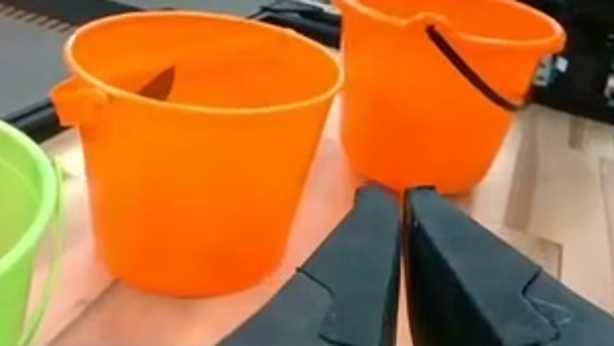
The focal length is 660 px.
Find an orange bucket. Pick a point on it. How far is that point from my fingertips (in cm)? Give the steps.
Where the fingertips would meet: pixel (402, 215), depth ≈ 11.0 cm
Orange bucket: pixel (206, 171), depth ≈ 30.2 cm
Forward = object depth − fingertip depth = 30.2 − 11.0 = 19.2 cm
Right of the fingertips ≈ -7.2 cm
Down from the fingertips ≈ 1.4 cm
Straight-line distance = √(forward² + right² + down²) = √(19.2² + (-7.2)² + 1.4²) = 20.6 cm
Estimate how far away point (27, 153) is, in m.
0.228
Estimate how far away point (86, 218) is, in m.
0.389
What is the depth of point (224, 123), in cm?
28.8
